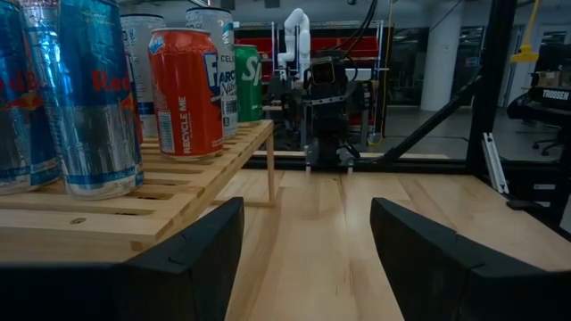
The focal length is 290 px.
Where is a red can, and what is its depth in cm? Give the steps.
Position in the image: (183, 56)
Edges: (181, 29), (190, 159)
Size in pixels = √((190 − 181)² + (159 − 29)²) = 130 px
Actual size ≈ 11.8 cm
Distance = focal length × actual size / size in pixels = 290 × 11.8 / 130 = 26.3 cm
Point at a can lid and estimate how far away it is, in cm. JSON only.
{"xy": [189, 30], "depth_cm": 25.5}
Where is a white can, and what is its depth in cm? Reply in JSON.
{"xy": [137, 22], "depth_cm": 35.1}
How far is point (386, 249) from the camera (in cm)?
9.4
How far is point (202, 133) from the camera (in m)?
0.278
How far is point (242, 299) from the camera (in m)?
0.335
